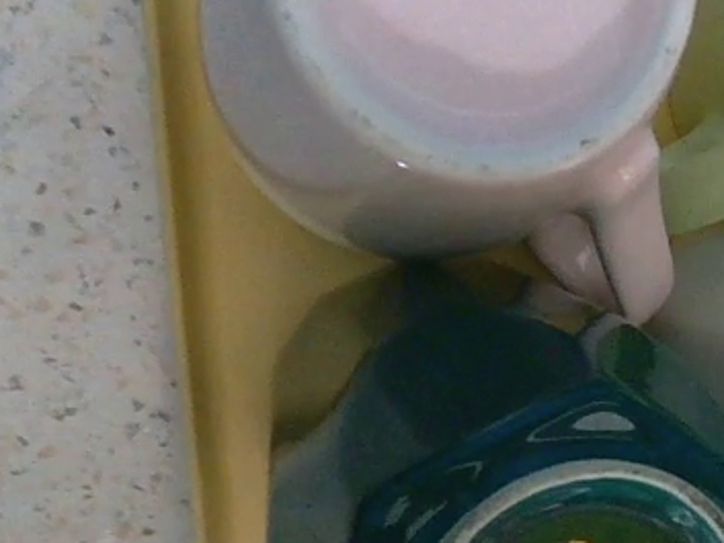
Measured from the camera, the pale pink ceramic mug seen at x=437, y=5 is 9.3 centimeters away.
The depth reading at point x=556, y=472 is 8.9 centimeters.
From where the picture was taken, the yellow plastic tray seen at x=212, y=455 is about 19.7 centimeters away.
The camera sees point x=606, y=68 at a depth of 9.6 centimeters.
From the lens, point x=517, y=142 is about 9.7 centimeters away.
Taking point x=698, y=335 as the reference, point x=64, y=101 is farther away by 3.7 centimeters.
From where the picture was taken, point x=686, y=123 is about 18.9 centimeters away.
